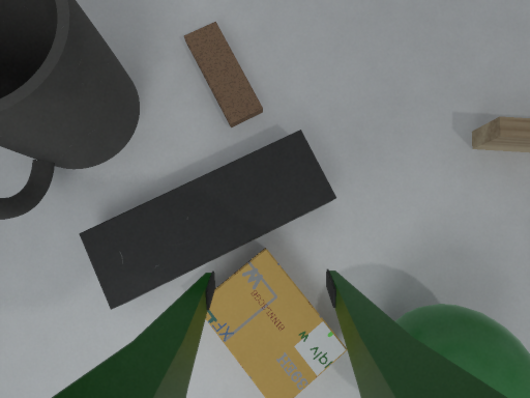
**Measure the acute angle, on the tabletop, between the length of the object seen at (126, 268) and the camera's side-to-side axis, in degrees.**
26

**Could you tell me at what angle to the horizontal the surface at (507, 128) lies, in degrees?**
0

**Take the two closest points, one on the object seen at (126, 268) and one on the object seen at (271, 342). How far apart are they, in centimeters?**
0.7

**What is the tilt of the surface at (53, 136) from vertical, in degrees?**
1

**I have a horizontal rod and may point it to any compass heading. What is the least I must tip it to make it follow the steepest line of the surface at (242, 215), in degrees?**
0

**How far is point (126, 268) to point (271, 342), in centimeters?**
8.1

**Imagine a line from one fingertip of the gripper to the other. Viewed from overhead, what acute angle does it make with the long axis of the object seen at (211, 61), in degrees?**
64

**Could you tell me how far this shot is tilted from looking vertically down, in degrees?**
8

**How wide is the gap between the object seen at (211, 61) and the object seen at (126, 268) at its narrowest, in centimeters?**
2.4

